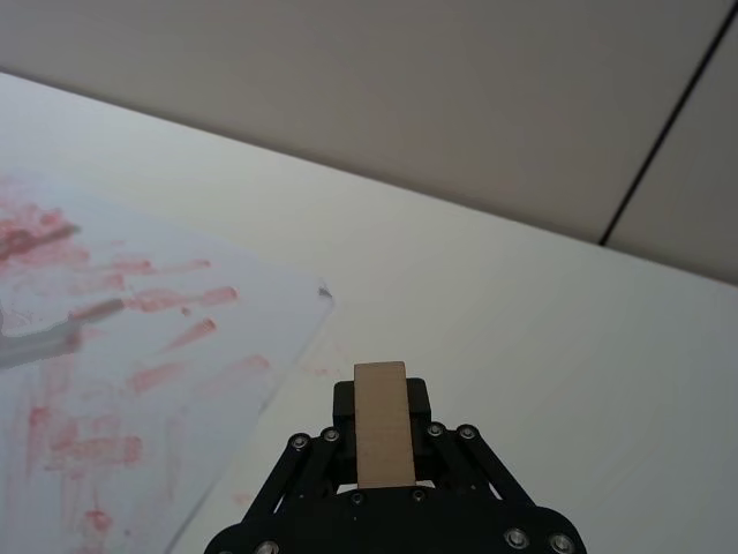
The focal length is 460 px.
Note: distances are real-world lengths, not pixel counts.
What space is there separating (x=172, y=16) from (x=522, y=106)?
1.023 feet

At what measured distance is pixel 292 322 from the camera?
286 mm

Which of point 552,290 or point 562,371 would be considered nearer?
point 562,371

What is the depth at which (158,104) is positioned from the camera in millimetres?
454

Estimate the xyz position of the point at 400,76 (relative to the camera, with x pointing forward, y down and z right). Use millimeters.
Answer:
(352, -156, 23)

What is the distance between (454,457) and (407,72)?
0.303 m

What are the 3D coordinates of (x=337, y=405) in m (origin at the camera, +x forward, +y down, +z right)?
(0.150, 0.043, -0.011)

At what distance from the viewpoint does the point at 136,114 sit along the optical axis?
0.419 meters

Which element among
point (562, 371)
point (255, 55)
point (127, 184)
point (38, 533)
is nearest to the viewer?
point (38, 533)

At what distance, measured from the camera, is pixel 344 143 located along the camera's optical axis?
1.328ft

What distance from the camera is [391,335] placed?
28.8 centimetres

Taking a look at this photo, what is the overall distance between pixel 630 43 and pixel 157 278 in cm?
34.1

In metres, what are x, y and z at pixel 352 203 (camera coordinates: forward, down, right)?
(0.367, -0.059, -0.015)

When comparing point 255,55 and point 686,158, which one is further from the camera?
point 255,55

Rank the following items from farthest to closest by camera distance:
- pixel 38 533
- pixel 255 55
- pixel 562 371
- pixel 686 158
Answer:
pixel 255 55
pixel 686 158
pixel 562 371
pixel 38 533

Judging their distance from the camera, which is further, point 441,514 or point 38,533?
point 38,533

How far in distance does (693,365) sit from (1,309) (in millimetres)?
439

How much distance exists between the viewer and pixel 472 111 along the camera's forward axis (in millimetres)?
347

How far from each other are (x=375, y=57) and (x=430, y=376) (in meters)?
0.246

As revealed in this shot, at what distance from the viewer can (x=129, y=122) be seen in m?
0.409

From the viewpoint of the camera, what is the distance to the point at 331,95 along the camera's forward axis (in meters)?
0.382

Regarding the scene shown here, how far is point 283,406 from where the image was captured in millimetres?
250

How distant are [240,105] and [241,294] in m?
0.216
